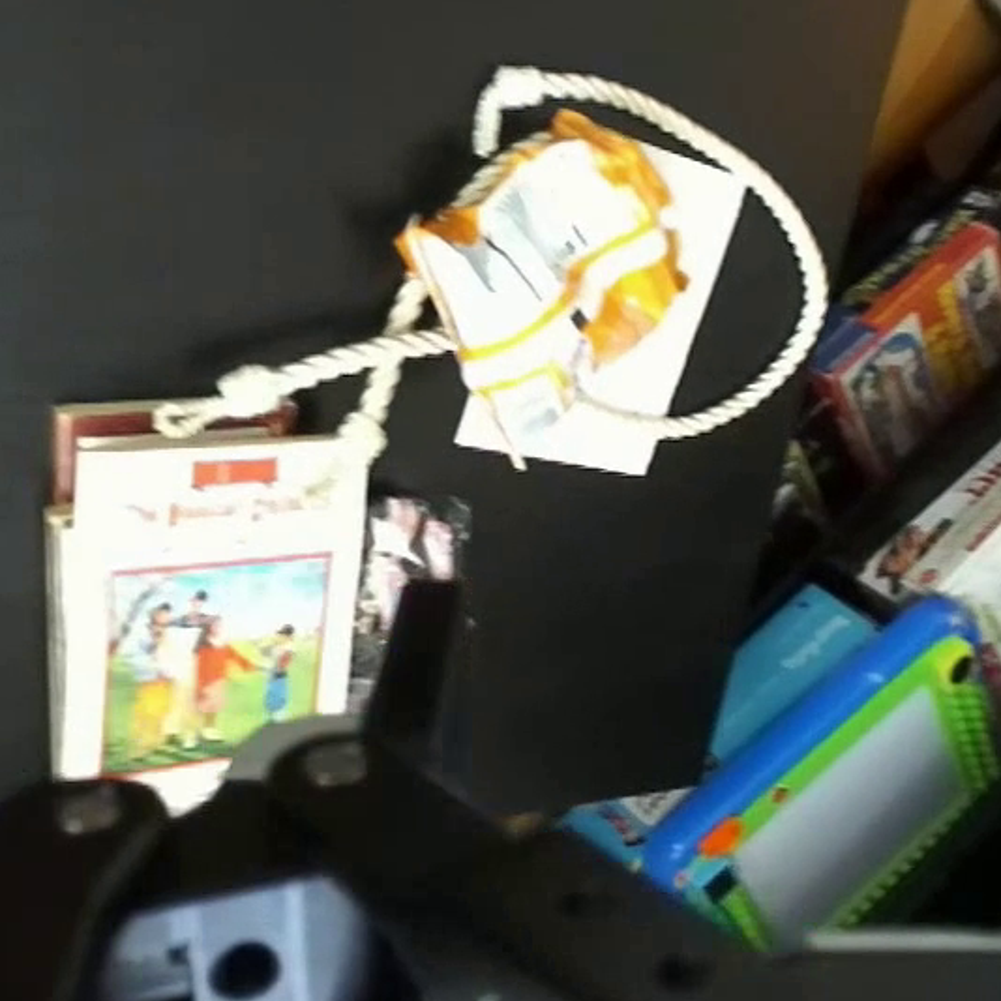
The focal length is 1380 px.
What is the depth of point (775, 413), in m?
0.84
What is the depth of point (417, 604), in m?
0.15
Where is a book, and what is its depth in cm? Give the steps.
Position in the image: (216, 522)
Edge pixels: (62, 621), (352, 624)
Size in pixels = sqrt((352 - 62)**2 + (624 - 621)**2) = 290 px
True size ~ 13.6 cm
Depth = focal length * true size / size in pixels = 1380 * 13.6 / 290 = 64.7 cm
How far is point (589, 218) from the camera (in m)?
0.65
